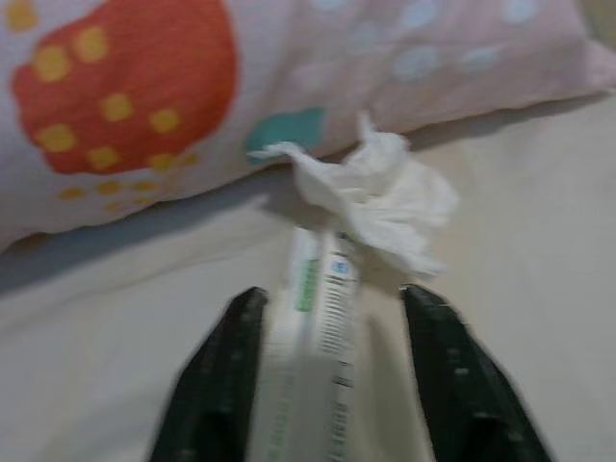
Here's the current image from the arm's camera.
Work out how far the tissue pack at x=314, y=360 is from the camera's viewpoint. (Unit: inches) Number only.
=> 6.1
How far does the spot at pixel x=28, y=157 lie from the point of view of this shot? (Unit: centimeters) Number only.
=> 13.7
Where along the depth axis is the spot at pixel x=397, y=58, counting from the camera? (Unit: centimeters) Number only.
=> 15.4
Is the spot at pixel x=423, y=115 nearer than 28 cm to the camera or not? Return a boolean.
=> true
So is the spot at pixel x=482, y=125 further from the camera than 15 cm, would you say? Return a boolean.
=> true
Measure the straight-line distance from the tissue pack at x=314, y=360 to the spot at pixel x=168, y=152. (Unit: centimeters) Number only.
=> 10.0
